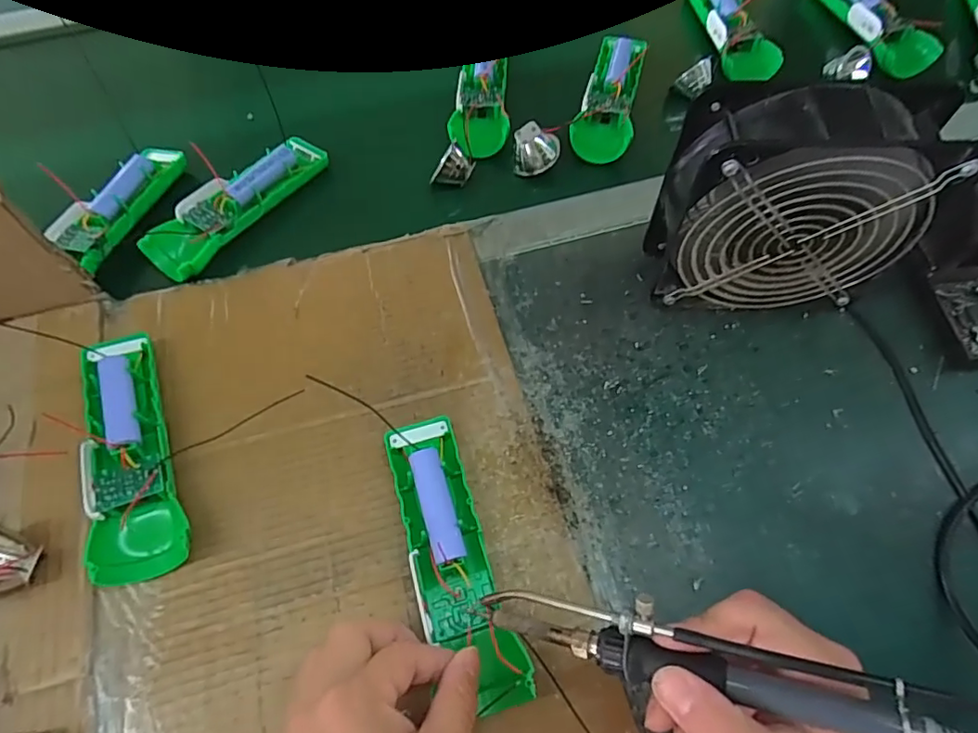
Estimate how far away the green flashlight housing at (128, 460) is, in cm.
35.2
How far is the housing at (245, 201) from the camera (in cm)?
45.2
